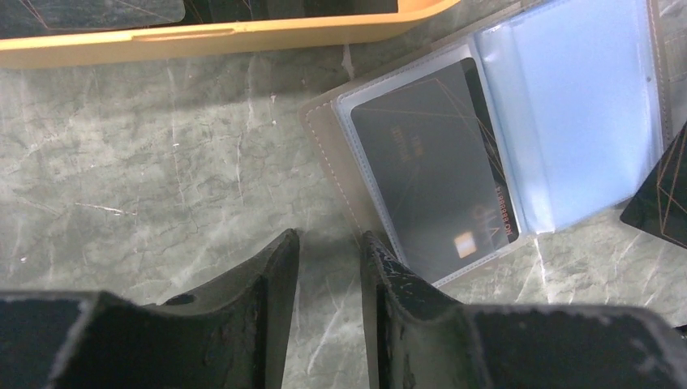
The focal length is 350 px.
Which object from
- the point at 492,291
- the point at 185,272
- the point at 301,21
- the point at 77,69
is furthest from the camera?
the point at 492,291

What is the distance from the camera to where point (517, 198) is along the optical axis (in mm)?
160

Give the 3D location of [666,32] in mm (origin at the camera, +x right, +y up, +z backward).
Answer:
(147, 74, -159)

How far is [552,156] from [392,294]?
116 millimetres

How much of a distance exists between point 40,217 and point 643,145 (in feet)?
0.848

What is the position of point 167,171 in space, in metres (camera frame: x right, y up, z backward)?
(-0.069, 0.009, -0.137)

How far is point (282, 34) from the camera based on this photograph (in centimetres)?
9.9

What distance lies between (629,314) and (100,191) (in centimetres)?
15.9

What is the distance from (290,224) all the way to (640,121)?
0.164 metres

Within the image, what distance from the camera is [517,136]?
0.492 ft

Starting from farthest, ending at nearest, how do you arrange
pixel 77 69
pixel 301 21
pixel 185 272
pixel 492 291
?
pixel 492 291, pixel 185 272, pixel 77 69, pixel 301 21

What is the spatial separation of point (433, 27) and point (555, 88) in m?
0.058

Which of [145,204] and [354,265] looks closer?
[145,204]

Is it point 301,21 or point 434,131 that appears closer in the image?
point 301,21

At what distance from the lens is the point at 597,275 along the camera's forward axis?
187 millimetres

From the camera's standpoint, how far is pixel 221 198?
14.3cm

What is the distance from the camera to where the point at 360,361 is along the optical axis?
0.572 feet

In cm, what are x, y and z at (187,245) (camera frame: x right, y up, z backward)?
(-6.5, -2.1, -14.6)

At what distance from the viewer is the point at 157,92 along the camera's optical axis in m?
0.130

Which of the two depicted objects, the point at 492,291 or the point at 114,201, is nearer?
the point at 114,201

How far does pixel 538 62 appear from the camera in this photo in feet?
0.468

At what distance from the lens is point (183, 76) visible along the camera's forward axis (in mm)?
130
